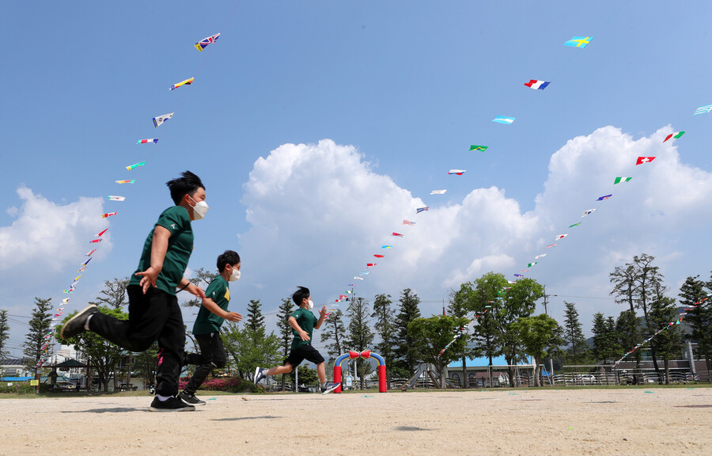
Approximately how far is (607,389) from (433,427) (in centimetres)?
1850

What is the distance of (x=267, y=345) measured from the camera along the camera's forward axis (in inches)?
1308

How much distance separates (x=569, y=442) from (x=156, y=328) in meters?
3.20

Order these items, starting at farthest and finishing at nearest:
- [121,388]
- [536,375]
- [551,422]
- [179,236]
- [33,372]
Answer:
[33,372] → [121,388] → [536,375] → [179,236] → [551,422]

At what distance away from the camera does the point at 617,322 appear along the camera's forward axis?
52.0 m

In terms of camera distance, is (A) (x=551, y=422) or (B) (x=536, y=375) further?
(B) (x=536, y=375)

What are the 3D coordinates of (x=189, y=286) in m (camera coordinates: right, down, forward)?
(-1.68, 0.59, 4.90)

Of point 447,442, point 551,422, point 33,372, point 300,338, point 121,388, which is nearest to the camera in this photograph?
point 447,442

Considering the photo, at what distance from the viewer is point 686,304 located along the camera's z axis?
39.3m

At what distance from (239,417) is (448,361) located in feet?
129

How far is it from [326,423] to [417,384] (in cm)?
3787

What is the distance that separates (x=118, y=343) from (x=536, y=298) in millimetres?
42699

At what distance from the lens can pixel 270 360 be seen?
108 feet

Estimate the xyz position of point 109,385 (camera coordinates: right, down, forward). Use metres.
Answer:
(-24.96, 15.91, 49.34)

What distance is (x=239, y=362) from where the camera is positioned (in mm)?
32000

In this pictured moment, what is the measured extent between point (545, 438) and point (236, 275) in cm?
482

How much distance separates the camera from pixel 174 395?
4859 mm

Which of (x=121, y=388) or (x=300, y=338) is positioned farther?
(x=121, y=388)

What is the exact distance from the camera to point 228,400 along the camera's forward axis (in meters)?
8.97

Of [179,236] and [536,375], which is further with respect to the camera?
[536,375]

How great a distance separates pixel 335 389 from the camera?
11859mm

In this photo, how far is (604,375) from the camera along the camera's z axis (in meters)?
33.7

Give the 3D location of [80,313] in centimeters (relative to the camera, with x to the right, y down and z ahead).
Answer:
(-233, 72, 412)
